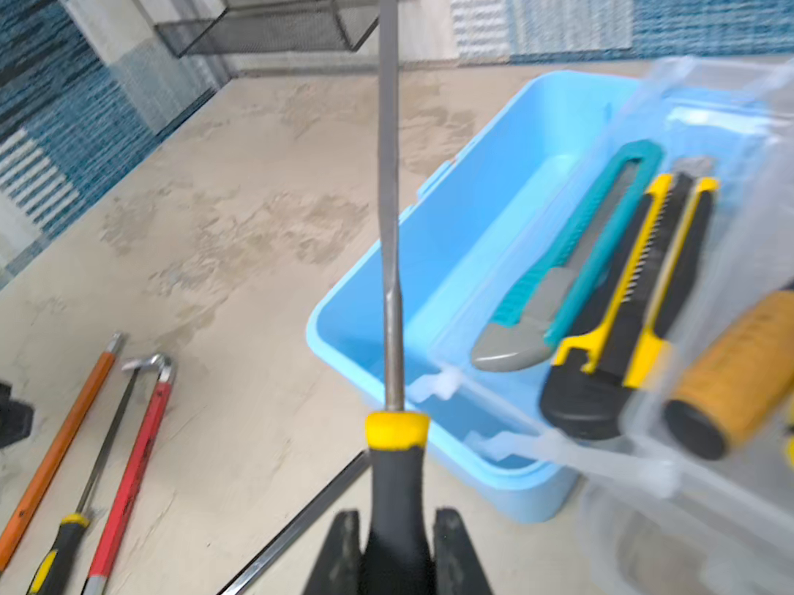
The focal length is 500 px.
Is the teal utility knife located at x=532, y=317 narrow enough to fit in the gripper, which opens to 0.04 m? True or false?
true
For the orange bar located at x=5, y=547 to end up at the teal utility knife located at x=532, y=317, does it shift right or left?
right
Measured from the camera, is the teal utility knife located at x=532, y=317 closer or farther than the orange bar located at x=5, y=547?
closer
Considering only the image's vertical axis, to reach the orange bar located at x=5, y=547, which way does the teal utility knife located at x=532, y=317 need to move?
down
